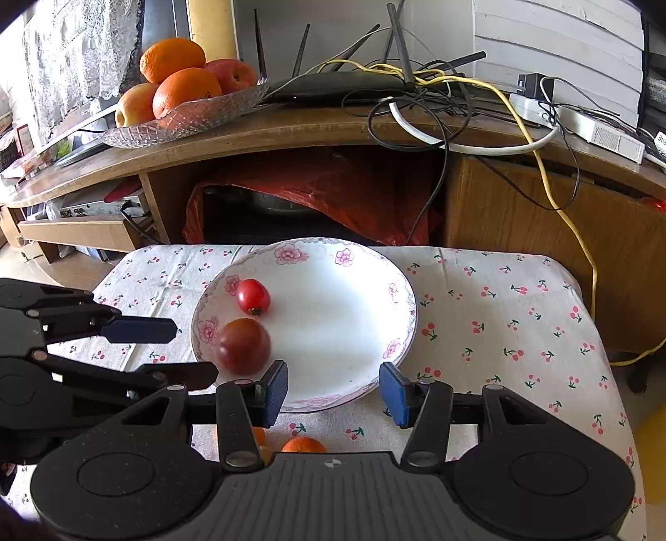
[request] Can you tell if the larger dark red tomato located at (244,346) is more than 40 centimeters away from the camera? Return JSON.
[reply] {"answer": false}
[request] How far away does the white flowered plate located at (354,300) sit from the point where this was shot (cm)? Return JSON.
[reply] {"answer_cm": 27.5}
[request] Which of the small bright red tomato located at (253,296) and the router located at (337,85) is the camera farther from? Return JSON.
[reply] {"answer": "router"}
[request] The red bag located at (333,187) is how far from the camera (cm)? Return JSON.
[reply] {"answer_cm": 37.1}
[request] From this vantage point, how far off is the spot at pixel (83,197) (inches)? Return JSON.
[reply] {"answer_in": 17.4}
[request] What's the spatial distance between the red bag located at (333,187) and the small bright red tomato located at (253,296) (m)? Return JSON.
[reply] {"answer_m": 0.192}
